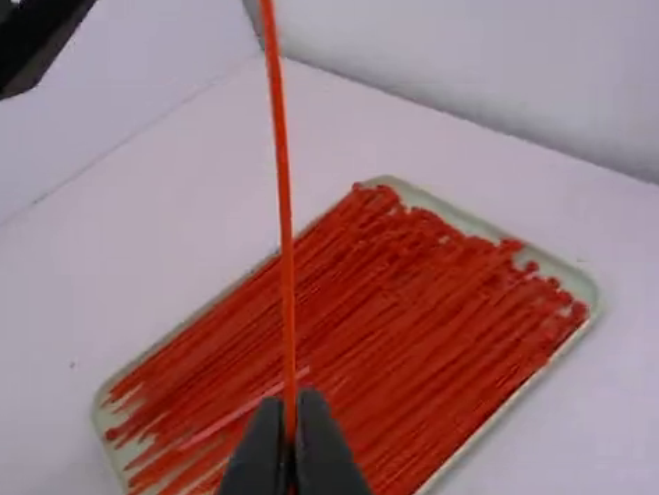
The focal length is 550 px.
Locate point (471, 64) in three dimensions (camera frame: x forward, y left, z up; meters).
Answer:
(0.603, -0.156, 0.201)

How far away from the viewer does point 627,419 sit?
0.372 meters

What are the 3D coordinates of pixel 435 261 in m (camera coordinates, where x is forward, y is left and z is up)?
(0.494, -0.093, -0.012)

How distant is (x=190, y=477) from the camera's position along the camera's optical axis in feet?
1.368

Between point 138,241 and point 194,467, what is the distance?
0.306 meters

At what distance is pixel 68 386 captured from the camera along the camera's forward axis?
20.15 inches

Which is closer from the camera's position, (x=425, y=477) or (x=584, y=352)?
(x=425, y=477)

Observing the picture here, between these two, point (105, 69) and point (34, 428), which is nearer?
point (34, 428)

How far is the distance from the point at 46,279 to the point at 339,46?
0.501m

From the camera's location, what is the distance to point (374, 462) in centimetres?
38.8

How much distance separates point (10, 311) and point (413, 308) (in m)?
0.468

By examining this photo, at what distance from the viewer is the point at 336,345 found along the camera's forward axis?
1.515 ft

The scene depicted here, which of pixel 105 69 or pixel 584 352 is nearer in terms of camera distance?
pixel 584 352

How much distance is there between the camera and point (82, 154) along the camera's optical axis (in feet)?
2.592

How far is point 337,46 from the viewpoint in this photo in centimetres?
77.6

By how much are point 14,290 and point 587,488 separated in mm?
620

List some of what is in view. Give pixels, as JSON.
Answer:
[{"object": "cable tie", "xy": [284, 233]}]

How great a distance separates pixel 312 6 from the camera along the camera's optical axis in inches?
29.99
